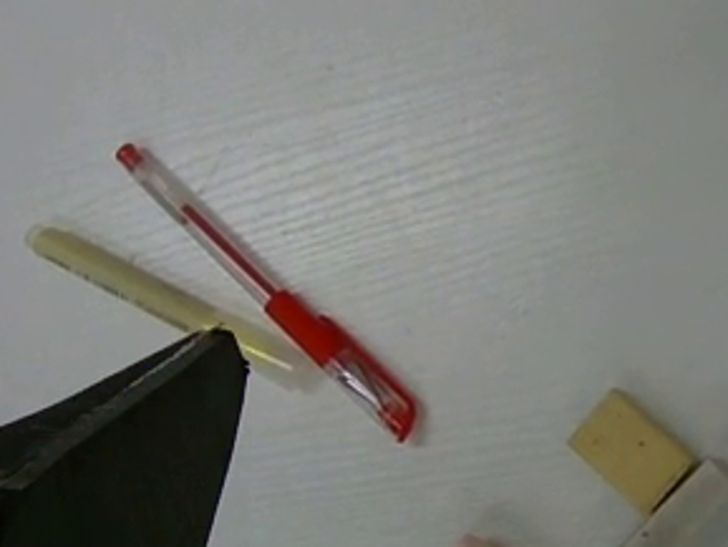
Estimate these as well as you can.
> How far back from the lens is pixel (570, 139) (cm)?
31.2
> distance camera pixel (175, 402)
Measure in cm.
13.1
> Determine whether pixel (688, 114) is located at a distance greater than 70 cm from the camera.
no
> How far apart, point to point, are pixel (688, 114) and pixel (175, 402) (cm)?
21.8
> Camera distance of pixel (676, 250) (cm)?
29.5
